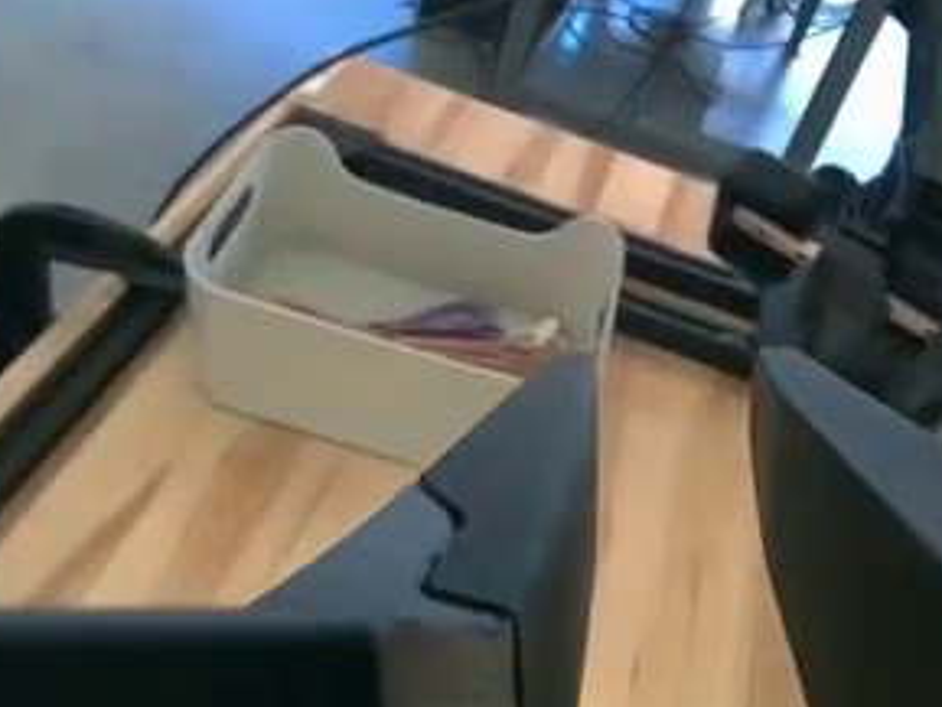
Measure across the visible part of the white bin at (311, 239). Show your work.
Real size: about 13.4 cm
Opposite edges: (350, 444), (426, 202)
Size in the image = sqrt((426 - 350)^2 + (444 - 202)^2) = 254 px
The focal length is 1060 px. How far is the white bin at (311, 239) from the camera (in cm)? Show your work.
Depth = focal length * real size / size in the image = 1060 * 13.4 / 254 = 55.9 cm
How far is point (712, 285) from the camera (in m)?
0.644
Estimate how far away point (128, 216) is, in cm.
173.7
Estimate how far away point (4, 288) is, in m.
0.509
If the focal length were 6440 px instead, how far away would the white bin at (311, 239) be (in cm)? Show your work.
Depth = focal length * real size / size in the image = 6440 * 13.4 / 254 = 339.7 cm
